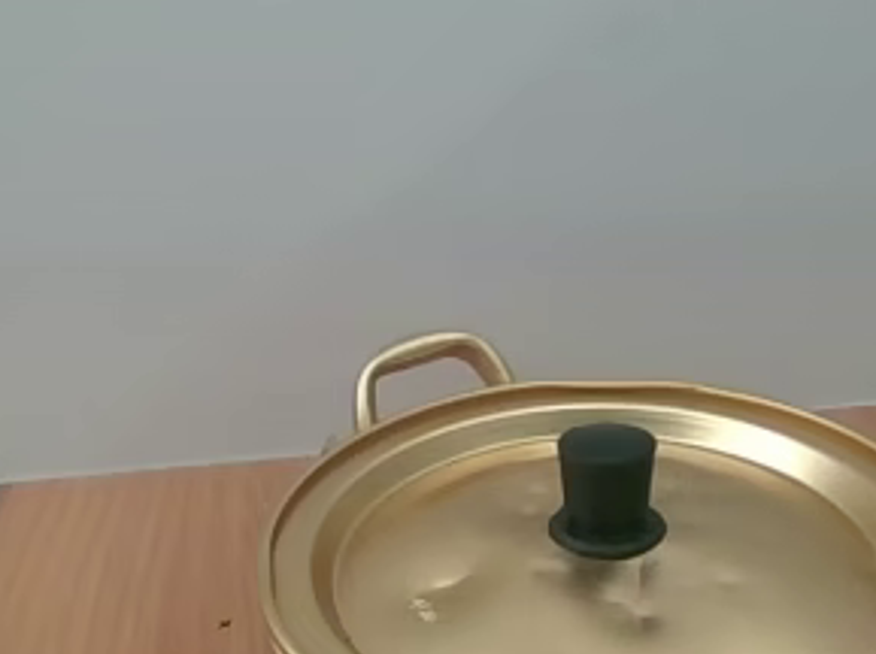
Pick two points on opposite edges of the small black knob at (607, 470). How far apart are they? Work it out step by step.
Actual size ≈ 3.4 cm
Endpoints: (607, 422), (607, 561)
Apparent size = 561 − 422 = 139 px
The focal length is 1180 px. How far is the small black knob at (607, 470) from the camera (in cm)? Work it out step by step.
Distance from the camera = focal length × actual size ÷ apparent size = 1180 × 3.4 ÷ 139 = 28.9 cm
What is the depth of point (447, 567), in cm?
28.5
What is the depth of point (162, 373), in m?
0.480
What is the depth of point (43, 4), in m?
0.405
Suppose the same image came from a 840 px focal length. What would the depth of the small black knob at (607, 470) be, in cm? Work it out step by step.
Distance from the camera = focal length × actual size ÷ apparent size = 840 × 3.4 ÷ 139 = 20.5 cm
